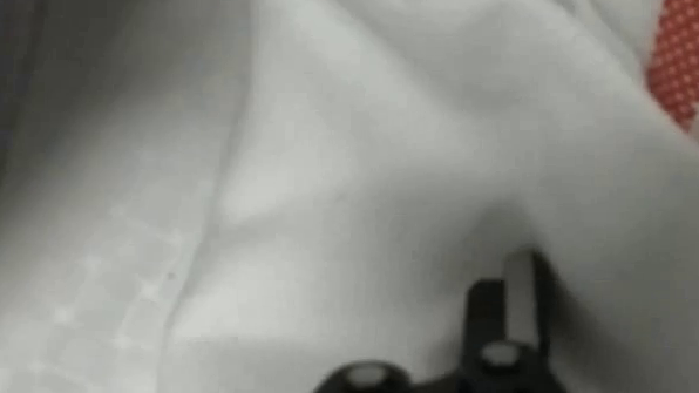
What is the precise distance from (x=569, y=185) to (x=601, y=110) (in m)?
0.014

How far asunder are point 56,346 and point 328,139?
7.2cm

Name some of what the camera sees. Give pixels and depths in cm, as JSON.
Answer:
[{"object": "towel", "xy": [454, 144], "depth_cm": 14.7}]

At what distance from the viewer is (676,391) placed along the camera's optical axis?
0.143 m

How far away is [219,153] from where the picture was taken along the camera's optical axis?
0.565 ft

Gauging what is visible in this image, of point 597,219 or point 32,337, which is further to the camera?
point 32,337

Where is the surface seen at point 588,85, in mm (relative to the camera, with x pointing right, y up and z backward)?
(39, 18, -136)

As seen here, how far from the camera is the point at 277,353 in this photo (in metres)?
0.158

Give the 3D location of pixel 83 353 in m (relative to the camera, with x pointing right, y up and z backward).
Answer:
(-0.051, -0.031, -0.180)

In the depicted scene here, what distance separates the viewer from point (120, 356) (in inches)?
7.08

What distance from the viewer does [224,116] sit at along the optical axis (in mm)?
171

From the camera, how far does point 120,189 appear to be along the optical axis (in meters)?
0.174

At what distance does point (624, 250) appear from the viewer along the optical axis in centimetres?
14.0

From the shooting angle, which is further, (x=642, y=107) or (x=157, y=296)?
(x=157, y=296)

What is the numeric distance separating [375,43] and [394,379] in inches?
2.35

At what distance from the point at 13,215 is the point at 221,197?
0.140 feet

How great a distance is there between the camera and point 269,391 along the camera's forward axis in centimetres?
16.0
